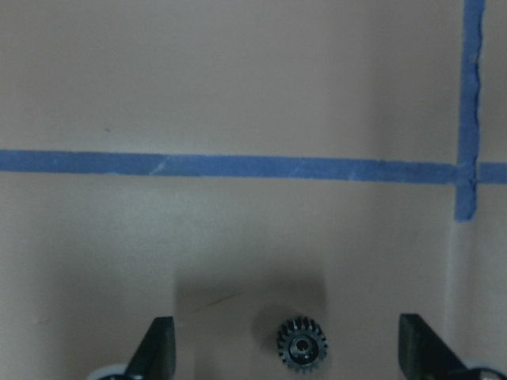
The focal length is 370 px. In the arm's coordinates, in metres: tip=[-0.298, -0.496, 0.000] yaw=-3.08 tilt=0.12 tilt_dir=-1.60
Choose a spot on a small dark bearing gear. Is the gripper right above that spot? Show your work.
Small dark bearing gear: pixel (302, 343)
Where the gripper would land: (282, 316)
Error right in the image ≈ 0.008 m
Error up in the image ≈ -0.012 m
Image right, in the arm's axes = (cos(yaw), sin(yaw)) = (cos(-3.08), sin(-3.08)) = (-0.998, -0.062)
Image up, in the arm's axes = (-sin(yaw), cos(yaw)) = (0.062, -0.998)
Move = error right × image right + error up × image up = 0.008 × (-0.998, -0.062) + (-0.012) × (0.062, -0.998) = (-0.009, 0.011) m
Goal = tip + move = (-0.298, -0.496) + (-0.009, 0.011) = (-0.307, -0.485) m
Distance to move = √((-0.009)² + 0.011²) = 0.014 m
Lined up (within 0.02 m)? 0.014 < 0.02, so yes
